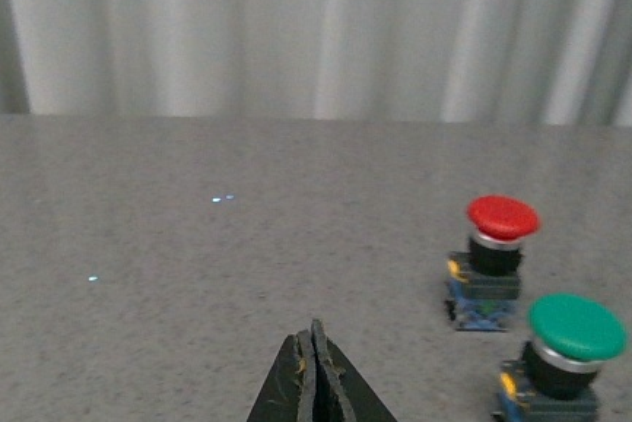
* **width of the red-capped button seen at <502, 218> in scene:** 3.7 cm.
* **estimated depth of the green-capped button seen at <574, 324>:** 24.1 cm.
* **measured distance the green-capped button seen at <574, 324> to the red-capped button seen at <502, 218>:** 8.9 cm.
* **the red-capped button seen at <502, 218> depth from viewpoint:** 31.8 cm.
